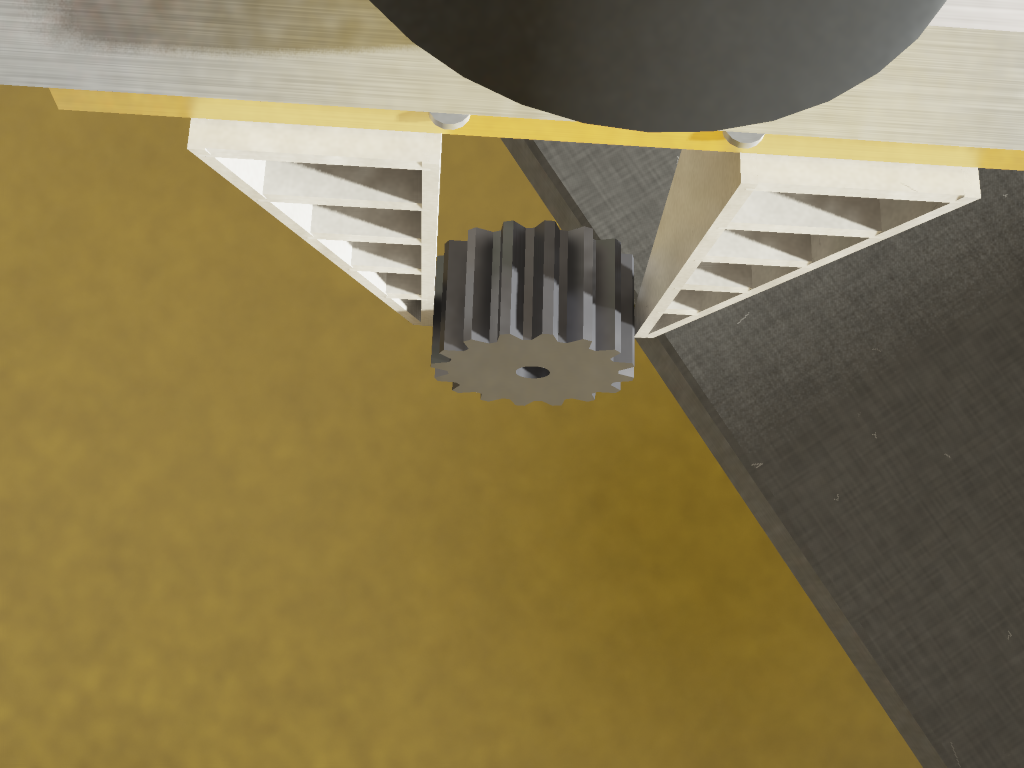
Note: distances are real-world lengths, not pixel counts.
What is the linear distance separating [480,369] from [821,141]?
0.090 m

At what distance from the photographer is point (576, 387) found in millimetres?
236

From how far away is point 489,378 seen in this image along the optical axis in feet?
0.764

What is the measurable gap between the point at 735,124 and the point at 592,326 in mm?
108

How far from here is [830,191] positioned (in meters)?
0.157

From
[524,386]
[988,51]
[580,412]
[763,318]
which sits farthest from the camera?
[580,412]

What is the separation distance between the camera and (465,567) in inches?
51.10

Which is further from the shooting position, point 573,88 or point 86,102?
point 86,102

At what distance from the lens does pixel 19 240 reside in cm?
135.9

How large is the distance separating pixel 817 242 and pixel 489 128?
5.7cm

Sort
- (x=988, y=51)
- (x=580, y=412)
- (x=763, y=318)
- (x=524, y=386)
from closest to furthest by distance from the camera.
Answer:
(x=988, y=51) < (x=524, y=386) < (x=763, y=318) < (x=580, y=412)

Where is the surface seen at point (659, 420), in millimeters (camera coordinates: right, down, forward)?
(149, 37, 1330)

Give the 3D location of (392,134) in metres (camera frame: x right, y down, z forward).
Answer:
(-0.014, -0.029, 0.154)

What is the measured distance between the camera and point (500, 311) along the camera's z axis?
0.215 m

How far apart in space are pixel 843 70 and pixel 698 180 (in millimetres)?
71

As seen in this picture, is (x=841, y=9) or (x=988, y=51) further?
(x=988, y=51)

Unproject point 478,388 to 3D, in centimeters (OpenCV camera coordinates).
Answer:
(-0.6, 0.1, 23.8)

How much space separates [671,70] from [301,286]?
4.174 feet

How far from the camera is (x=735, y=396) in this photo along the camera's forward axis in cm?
38.5

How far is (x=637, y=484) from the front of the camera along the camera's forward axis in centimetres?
131.7

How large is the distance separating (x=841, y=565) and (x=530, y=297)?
7.61 inches

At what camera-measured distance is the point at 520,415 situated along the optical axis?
1329 millimetres

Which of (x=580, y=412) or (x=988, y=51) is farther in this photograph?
(x=580, y=412)
